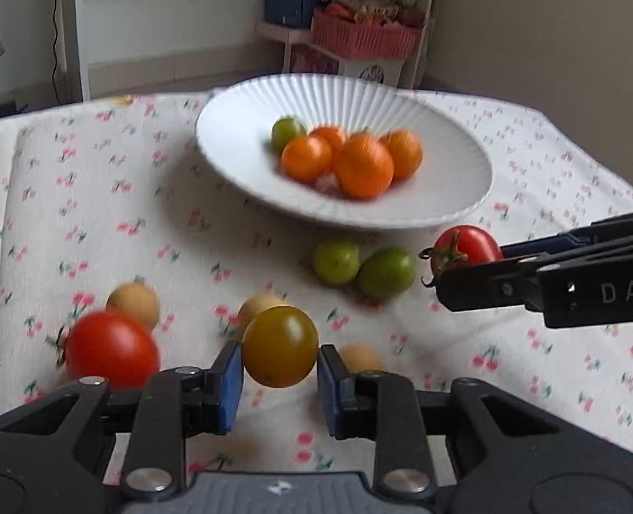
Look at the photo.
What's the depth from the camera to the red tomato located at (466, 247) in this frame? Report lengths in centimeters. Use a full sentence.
The camera is separated from the red tomato located at (466, 247) by 18.7 cm.
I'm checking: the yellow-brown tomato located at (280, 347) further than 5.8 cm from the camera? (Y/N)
Y.
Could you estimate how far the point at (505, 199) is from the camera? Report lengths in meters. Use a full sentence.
Measured from the camera, the point at (505, 199) is 0.339 m away.
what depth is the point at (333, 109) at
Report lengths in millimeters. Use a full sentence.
The distance between the lens and the point at (333, 109) is 359 mm.
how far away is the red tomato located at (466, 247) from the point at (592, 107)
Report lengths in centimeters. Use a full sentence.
The estimated distance from the red tomato located at (466, 247) to the point at (592, 107) is 105.7 cm.
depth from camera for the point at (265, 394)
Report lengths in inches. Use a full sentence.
Looking through the camera, the point at (265, 394) is about 7.2 in away.
